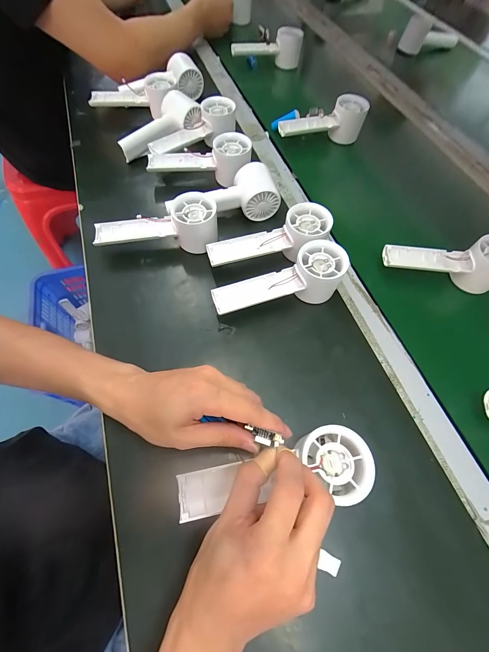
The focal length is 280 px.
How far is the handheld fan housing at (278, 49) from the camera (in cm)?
63.1
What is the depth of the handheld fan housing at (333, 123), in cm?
50.1
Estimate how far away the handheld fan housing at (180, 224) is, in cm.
36.6
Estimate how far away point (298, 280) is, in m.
0.31
